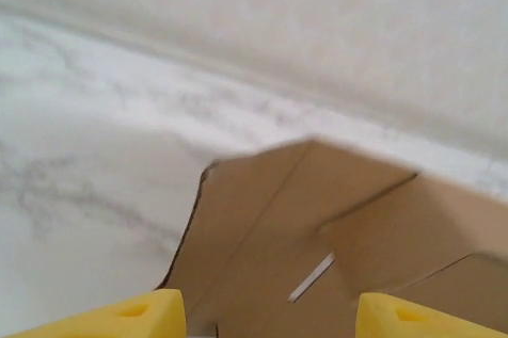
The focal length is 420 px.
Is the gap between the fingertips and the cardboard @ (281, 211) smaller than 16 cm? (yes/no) yes
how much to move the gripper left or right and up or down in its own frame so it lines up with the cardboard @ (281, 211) right by 0.3 cm, down by 2.7 cm
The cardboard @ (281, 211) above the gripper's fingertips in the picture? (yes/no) yes
